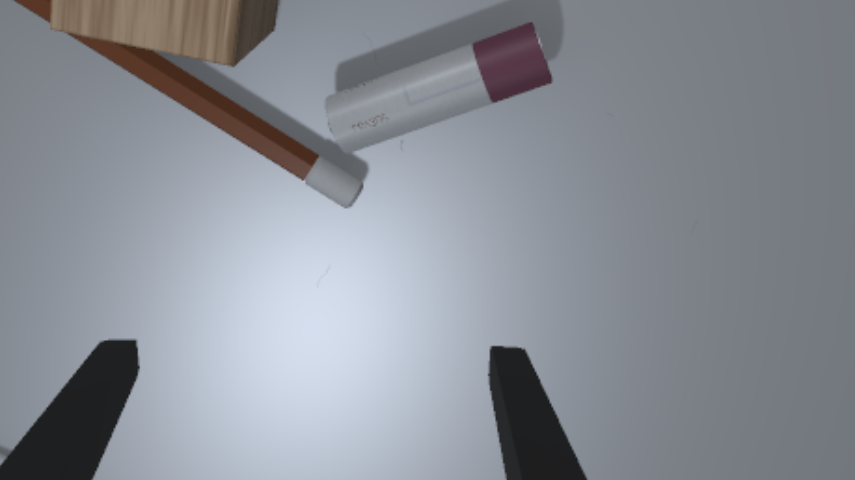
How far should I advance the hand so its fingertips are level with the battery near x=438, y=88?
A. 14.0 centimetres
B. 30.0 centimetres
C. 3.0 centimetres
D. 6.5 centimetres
D
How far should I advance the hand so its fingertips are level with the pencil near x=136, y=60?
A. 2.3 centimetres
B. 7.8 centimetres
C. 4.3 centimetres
B
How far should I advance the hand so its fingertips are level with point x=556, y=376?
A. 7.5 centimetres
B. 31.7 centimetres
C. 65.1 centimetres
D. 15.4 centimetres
A
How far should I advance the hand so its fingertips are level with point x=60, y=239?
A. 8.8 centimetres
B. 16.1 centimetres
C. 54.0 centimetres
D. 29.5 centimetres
A
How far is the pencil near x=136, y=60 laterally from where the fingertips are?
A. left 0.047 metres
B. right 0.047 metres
A
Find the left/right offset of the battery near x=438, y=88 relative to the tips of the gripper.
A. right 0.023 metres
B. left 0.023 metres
A
